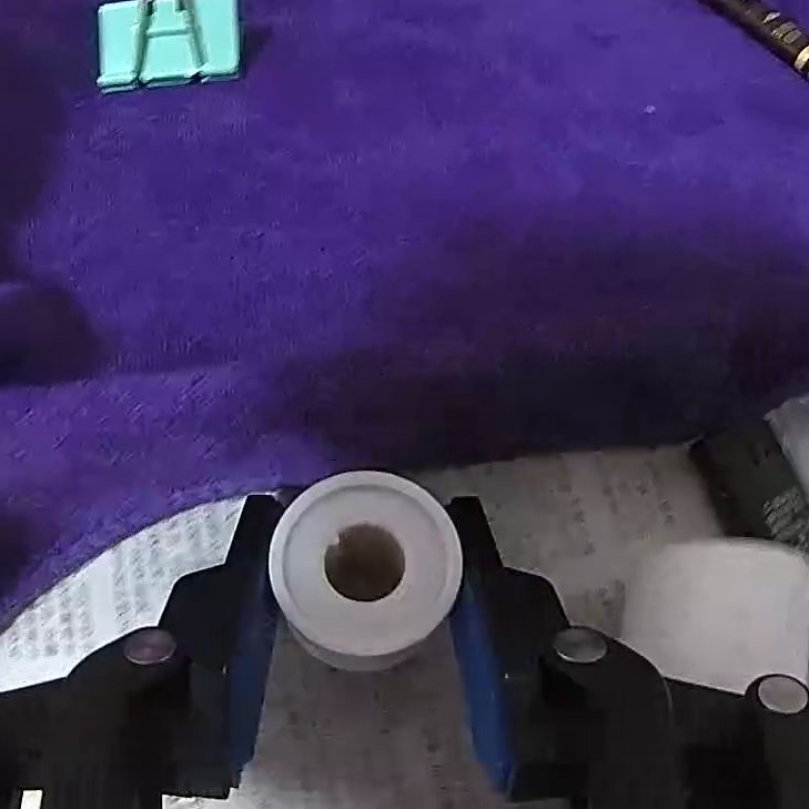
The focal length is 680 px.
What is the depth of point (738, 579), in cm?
9.0
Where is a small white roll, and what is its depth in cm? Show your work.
Position in the image: (367, 606)
Edge pixels: (280, 607), (456, 529)
Span in the image = sqrt((456 - 280)^2 + (607 - 529)^2) = 193 px
Real span: about 2.8 cm
Depth = focal length * real span / span in the image = 680 * 2.8 / 193 = 9.9 cm
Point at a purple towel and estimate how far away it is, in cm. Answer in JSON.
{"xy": [428, 195], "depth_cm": 16.4}
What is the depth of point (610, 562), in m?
0.125
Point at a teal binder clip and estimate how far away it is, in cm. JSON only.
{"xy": [170, 34], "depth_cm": 17.8}
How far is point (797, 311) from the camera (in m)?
0.112
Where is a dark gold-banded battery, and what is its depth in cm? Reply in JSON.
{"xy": [767, 29], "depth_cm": 21.0}
